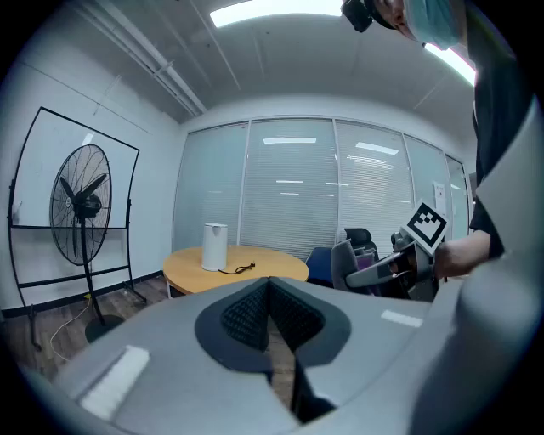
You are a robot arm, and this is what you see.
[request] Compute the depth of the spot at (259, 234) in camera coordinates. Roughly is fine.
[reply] 1.4 metres
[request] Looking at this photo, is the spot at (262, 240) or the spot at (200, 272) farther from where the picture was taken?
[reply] The spot at (262, 240)
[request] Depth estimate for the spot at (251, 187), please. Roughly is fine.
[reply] 1.5 metres
